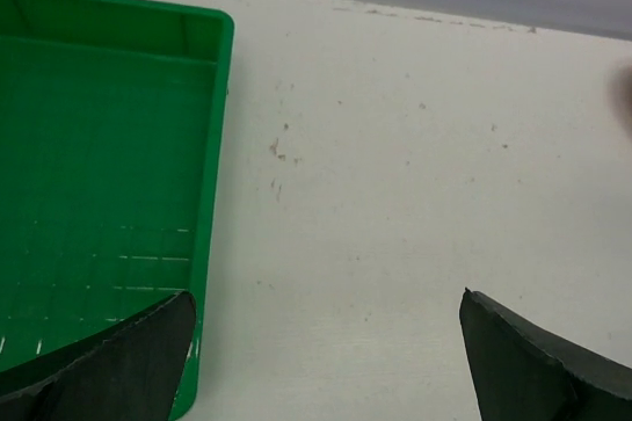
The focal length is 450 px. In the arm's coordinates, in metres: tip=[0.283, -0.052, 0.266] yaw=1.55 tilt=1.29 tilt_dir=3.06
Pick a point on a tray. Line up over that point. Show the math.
Tray: pixel (104, 88)
Going straight down, the gripper lands at: (286, 381)
Error right in the picture ≈ -0.196 m
Error up in the picture ≈ 0.271 m
Picture right, in the arm's axes = (cos(yaw), sin(yaw)) = (cos(1.55), sin(1.55)) = (0.021, 1.000)
Picture up, in the arm's axes = (-sin(yaw), cos(yaw)) = (-1.000, 0.021)
Move = error right × picture right + error up × picture up = -0.196 × (0.021, 1.000) + 0.271 × (-1.000, 0.021) = (-0.275, -0.190) m
Target = tip + move = (0.283, -0.052) + (-0.275, -0.190) = (0.008, -0.242) m
Distance to move = √((-0.275)² + (-0.190)²) = 0.334 m
Lined up before moving (within 0.02 m)? 0.334 ≥ 0.02, so no
